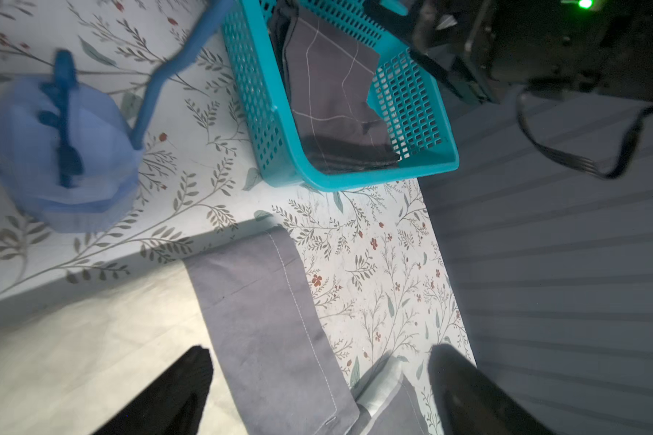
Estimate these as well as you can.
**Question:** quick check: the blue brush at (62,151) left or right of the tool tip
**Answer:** Left

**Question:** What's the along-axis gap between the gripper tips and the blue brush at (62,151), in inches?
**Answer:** 1.7in

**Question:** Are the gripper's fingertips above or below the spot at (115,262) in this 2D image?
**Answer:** Below

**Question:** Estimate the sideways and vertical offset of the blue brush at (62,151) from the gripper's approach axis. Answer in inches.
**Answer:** 4.3in left, 2.5in up

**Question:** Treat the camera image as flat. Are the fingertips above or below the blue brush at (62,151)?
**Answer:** Below

